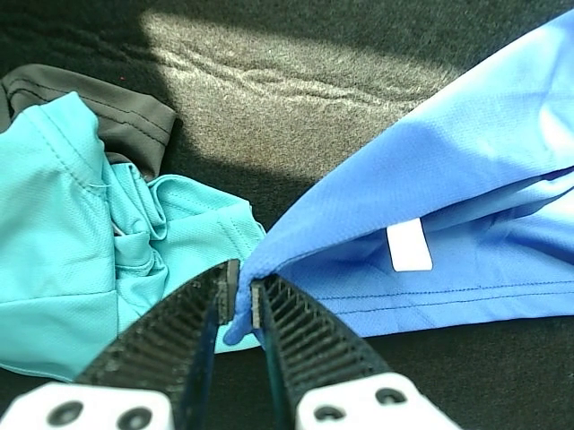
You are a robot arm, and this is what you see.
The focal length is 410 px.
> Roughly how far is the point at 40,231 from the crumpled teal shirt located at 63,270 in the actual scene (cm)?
roughly 2.1cm
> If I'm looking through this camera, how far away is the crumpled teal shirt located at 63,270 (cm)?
roughly 19.6cm
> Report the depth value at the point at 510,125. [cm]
roughly 18.0cm
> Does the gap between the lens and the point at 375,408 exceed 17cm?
no
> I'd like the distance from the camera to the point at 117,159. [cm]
roughly 20.1cm
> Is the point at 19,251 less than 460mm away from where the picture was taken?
yes
